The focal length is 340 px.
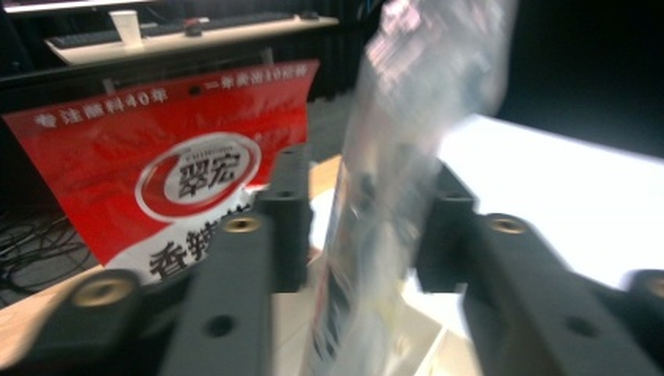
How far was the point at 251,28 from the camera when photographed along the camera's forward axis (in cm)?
133.0

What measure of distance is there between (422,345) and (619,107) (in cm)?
60.4

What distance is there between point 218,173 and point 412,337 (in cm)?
18.2

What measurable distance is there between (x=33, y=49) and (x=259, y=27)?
2.540 ft

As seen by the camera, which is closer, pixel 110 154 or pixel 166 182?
pixel 110 154

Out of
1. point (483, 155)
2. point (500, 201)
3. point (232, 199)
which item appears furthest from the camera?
point (483, 155)

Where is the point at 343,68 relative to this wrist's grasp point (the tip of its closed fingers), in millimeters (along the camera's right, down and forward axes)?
(84, -924, 2517)

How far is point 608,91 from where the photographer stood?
0.59m

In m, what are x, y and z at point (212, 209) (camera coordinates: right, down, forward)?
(-0.088, 0.015, 0.249)

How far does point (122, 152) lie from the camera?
0.595 ft

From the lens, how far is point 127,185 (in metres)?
0.19

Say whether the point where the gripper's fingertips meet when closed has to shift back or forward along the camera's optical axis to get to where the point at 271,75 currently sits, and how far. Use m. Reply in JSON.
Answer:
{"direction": "forward", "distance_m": 0.101}

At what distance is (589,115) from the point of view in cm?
61.4

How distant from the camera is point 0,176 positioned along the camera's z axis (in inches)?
52.29

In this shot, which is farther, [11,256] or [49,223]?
[49,223]

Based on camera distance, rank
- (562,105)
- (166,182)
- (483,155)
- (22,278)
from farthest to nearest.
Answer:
1. (22,278)
2. (562,105)
3. (483,155)
4. (166,182)

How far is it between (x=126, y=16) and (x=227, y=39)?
0.31m

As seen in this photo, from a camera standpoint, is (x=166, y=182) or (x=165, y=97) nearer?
(x=165, y=97)

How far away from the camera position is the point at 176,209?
0.23m

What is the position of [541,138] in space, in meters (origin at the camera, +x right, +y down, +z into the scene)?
(0.363, -0.086, 0.587)

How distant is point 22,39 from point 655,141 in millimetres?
1711

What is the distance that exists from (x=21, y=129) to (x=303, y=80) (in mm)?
148

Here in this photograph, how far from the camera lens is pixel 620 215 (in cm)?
40.2

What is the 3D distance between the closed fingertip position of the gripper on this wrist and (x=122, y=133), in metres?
0.13

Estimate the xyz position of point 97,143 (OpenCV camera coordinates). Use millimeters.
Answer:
(-117, -23, 169)

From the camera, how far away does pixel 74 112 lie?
0.501 feet

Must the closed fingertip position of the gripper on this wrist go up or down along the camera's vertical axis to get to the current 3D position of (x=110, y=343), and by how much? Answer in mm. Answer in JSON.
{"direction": "down", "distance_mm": 27}
